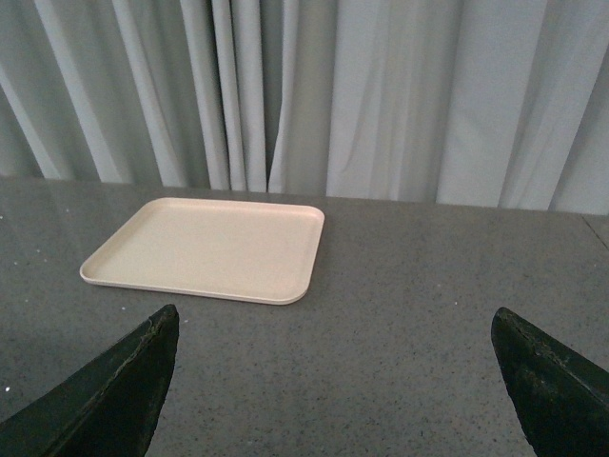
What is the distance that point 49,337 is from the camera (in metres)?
0.415

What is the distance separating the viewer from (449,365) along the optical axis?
1.235 ft

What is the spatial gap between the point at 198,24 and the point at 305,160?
26.8cm

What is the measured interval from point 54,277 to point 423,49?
59.6cm

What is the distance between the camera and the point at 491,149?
0.572 meters

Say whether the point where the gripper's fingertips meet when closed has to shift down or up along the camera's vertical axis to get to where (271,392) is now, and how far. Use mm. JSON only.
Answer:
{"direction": "down", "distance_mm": 127}

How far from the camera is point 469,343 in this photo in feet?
1.310

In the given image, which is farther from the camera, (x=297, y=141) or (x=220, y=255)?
(x=297, y=141)

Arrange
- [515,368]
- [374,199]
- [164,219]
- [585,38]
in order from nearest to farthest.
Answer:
[515,368]
[585,38]
[164,219]
[374,199]

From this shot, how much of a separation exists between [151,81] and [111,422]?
0.653 meters

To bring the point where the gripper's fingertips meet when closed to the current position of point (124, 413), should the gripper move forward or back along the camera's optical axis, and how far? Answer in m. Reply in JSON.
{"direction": "back", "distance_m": 0.026}

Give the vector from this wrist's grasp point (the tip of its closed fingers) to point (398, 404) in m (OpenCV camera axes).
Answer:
(0.077, 0.133, 0.241)

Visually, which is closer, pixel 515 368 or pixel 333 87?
pixel 515 368

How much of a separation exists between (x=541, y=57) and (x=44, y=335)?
0.698 metres

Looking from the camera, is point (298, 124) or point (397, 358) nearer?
point (397, 358)

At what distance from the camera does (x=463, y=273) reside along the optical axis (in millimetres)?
496

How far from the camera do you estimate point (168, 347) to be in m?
0.092

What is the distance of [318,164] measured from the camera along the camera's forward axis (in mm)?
678

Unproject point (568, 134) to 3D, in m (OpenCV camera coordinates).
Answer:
(0.376, -0.140, 0.535)

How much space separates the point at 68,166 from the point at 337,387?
73.1cm

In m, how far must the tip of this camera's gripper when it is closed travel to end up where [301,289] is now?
0.370

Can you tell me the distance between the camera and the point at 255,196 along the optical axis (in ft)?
2.292

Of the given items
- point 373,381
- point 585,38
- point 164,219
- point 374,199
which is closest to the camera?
point 373,381

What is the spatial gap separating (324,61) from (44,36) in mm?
479

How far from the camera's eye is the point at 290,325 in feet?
1.396

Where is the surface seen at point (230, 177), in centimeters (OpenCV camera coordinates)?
(-13.9, -10.4, 71.3)

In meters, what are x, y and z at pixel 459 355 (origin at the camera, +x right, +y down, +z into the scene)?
(0.158, 0.125, 0.385)
